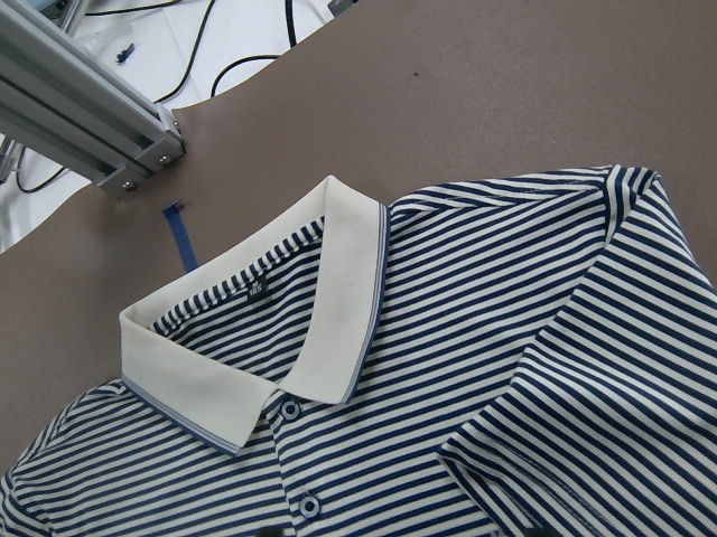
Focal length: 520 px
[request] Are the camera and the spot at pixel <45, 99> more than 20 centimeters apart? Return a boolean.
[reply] True
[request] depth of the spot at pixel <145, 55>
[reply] 57.6 centimeters.
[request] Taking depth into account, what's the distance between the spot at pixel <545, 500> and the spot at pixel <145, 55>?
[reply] 58.2 centimeters.
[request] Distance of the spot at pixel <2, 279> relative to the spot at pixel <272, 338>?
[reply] 24.6 centimeters.
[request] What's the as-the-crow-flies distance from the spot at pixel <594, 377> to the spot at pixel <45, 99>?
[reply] 31.5 centimeters.
